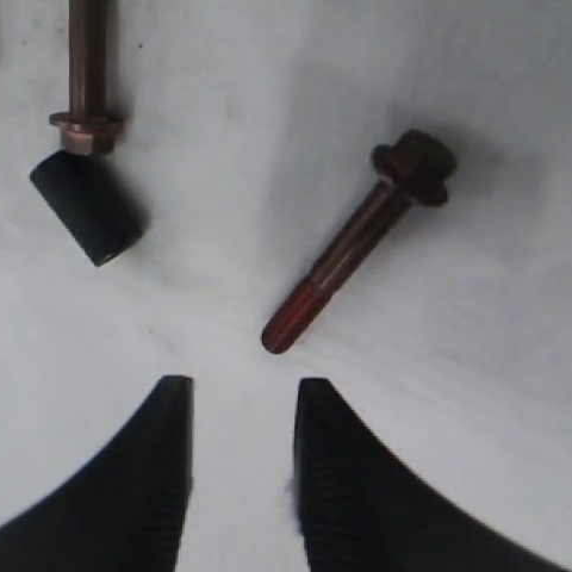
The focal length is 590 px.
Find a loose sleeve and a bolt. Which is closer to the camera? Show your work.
Loose sleeve: pixel (88, 209), depth ≈ 16.7 cm
Bolt: pixel (356, 244), depth ≈ 14.2 cm
Comparison: 14.2 < 16.7
Closer: bolt
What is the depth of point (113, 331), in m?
0.201
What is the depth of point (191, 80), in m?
0.155
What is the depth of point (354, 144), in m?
0.145
